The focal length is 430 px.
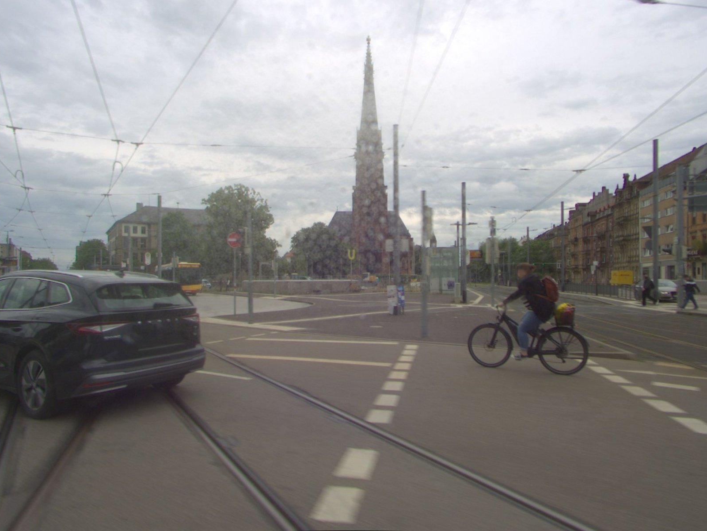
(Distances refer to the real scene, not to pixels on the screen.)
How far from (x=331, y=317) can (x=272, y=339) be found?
6.97 meters

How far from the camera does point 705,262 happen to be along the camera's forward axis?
63.0 metres

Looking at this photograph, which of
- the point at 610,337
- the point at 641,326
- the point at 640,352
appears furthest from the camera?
the point at 641,326

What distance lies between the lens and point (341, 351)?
9.13 meters

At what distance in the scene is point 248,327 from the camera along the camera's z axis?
1372 cm

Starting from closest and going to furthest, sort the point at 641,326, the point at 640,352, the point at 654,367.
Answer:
the point at 654,367 < the point at 640,352 < the point at 641,326

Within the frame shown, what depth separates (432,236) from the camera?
11308 millimetres

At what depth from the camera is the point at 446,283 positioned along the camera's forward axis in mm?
39788

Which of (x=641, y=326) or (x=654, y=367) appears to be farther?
(x=641, y=326)

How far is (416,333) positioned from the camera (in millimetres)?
12170

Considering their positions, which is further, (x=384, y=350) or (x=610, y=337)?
(x=610, y=337)

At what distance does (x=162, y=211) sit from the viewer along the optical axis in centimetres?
3100

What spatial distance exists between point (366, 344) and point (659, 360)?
5842mm

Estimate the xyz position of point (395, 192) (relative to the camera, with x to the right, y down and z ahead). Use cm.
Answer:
(177, -296, 1833)

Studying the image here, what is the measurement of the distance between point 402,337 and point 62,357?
8.16 meters

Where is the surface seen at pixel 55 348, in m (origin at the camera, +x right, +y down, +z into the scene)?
(-3.11, 0.83, 4.47)

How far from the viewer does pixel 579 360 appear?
6.57 m

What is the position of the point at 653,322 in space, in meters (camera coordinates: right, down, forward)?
(11.04, 2.02, 16.06)

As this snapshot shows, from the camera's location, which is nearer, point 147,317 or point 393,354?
point 147,317

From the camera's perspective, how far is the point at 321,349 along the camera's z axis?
9.48 metres

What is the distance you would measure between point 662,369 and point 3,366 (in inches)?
380

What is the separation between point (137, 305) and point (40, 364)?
3.78 ft

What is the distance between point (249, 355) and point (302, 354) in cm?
105
